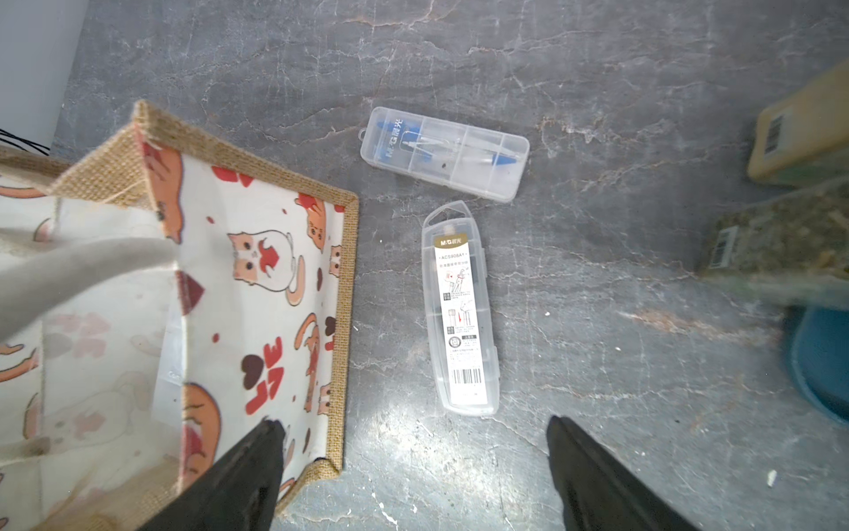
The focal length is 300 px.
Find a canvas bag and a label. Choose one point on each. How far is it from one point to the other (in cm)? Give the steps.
Canvas bag: at (249, 308), depth ≈ 15.7 cm
Label: at (467, 384), depth ≈ 20.6 cm
Offset in the image plane ≈ 13.5 cm
Depth offset = 20.6 − 15.7 = 4.9 cm
Straight-line distance = √(offset in the image plane² + depth offset²) = √(13.5² + 4.9²) = 14.4 cm
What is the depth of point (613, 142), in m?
0.202
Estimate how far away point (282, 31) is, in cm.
28.7
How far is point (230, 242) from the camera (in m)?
0.149
